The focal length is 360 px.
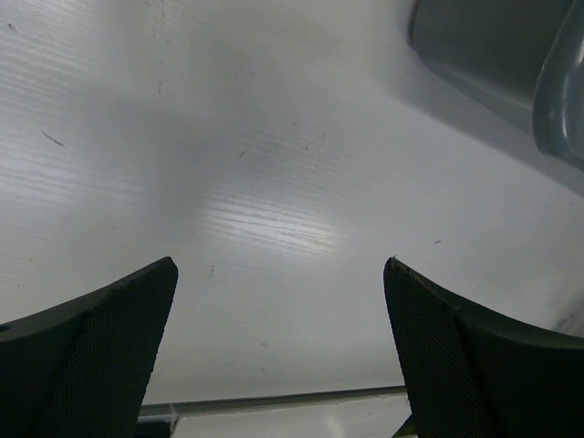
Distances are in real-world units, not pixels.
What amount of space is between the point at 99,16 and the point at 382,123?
0.205 m

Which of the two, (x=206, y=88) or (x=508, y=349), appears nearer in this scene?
(x=508, y=349)

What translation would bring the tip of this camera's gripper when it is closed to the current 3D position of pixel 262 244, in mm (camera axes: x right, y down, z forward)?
(-19, 2, 155)

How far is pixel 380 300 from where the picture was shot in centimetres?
41.2

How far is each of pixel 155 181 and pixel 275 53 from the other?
115mm

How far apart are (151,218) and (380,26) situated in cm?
21.0

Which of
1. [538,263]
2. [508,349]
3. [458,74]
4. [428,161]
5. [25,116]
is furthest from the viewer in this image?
[538,263]

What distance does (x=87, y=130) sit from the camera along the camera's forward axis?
21.1cm

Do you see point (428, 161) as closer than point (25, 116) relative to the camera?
No

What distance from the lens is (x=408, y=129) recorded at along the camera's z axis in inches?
11.90

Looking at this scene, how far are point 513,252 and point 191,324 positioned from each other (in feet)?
1.368

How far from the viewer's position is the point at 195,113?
0.755ft

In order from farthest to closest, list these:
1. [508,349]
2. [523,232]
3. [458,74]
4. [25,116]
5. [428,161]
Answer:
[523,232] → [428,161] → [458,74] → [25,116] → [508,349]

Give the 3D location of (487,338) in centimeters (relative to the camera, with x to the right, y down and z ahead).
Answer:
(3.8, 2.3, 6.9)

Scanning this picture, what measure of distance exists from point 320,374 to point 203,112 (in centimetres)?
34.7

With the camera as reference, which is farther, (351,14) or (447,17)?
(351,14)

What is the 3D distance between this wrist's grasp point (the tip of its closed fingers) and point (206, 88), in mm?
135

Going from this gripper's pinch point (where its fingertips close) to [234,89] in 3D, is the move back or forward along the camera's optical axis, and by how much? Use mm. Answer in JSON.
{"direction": "forward", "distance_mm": 82}

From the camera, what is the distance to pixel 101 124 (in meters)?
0.212

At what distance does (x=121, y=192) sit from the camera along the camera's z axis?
9.32 inches

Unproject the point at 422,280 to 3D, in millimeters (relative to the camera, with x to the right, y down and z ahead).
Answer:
(42, 19, 115)

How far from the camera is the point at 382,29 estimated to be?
24.9 centimetres

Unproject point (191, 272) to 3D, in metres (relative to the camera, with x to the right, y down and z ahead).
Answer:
(-0.082, 0.041, 0.291)

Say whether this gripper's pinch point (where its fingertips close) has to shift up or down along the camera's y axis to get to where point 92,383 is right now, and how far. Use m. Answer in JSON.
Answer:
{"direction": "down", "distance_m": 0.023}

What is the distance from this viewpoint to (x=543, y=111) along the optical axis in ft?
0.484

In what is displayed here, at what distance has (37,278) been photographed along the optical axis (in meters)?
0.244

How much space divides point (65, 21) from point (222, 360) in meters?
0.303
